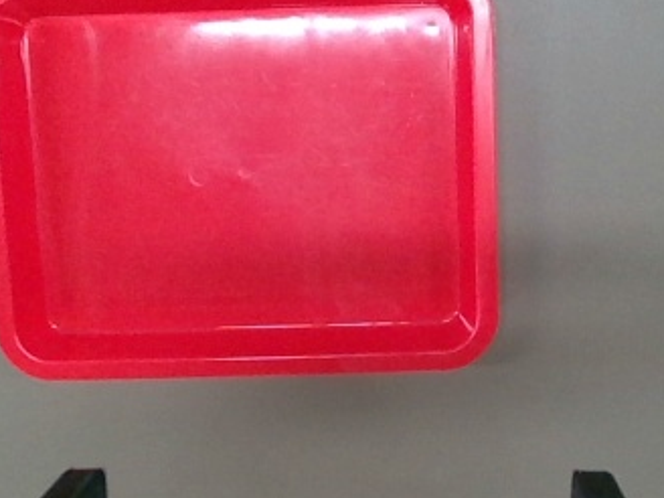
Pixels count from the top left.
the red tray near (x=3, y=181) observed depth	0.517 meters
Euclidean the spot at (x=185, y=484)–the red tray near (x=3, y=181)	0.245 meters
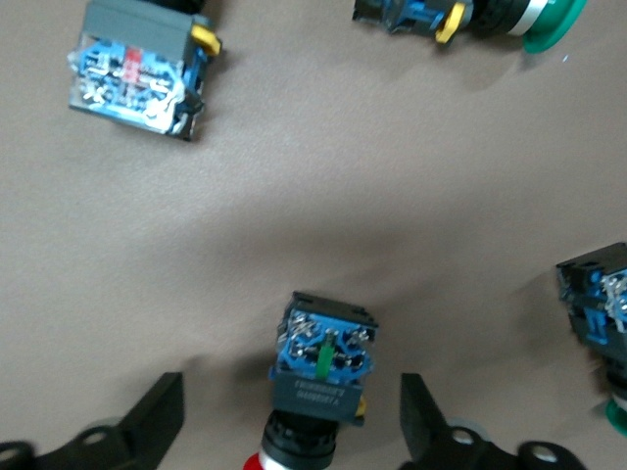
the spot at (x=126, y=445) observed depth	0.107 meters
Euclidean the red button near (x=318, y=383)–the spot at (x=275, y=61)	0.126 meters
